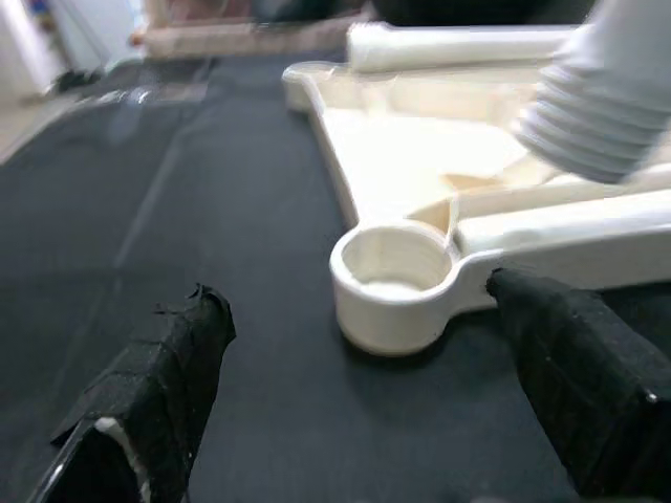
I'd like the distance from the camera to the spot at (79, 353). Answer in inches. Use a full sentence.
In camera coordinates, the spot at (79, 353) has a depth of 7.8 inches.
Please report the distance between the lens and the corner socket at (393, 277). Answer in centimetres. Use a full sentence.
The z-distance from the camera to the corner socket at (393, 277) is 22.5 centimetres.
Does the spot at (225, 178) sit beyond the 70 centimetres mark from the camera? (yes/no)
No
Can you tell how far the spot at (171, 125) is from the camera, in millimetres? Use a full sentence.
The distance from the camera to the spot at (171, 125) is 442 millimetres.
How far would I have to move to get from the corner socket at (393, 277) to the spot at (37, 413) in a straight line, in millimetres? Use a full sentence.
The segment joining the corner socket at (393, 277) and the spot at (37, 413) has a length of 169 millimetres.
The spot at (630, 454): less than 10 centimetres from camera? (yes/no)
Yes
